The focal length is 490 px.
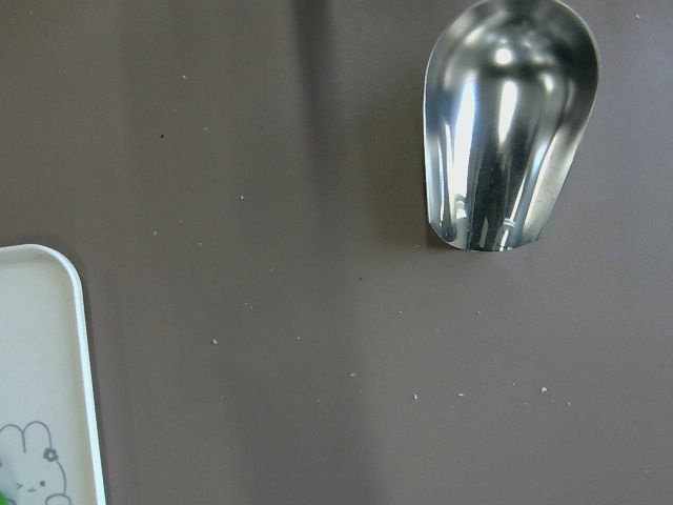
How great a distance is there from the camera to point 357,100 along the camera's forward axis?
323 mm

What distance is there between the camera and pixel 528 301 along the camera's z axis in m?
0.311

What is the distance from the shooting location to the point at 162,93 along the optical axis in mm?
335

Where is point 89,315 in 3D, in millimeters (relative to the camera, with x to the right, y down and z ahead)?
(-171, 44, 336)

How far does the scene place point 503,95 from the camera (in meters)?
0.290

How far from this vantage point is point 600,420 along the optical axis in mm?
305

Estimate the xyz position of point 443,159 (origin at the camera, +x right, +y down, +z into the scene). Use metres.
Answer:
(0.063, -0.055, 0.291)

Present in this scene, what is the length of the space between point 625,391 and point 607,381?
13 mm

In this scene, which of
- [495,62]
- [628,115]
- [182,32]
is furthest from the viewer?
[182,32]

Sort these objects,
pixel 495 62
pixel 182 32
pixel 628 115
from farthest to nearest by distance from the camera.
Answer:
pixel 182 32 → pixel 628 115 → pixel 495 62

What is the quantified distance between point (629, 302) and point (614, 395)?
0.059 meters

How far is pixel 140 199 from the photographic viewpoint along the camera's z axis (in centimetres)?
33.5

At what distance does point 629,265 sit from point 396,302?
14.8 centimetres

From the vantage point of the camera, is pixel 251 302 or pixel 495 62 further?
pixel 251 302

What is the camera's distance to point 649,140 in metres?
0.306

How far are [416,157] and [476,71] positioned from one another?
63 mm

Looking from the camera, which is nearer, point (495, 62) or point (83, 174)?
point (495, 62)

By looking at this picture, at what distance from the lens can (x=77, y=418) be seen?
1.089 ft

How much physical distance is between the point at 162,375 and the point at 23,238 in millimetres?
139

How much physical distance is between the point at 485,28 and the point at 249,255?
20.1 cm

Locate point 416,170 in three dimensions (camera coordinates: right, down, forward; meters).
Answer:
(0.052, -0.053, 0.319)

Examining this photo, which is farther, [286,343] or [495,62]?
[286,343]

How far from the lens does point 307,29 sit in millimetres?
327
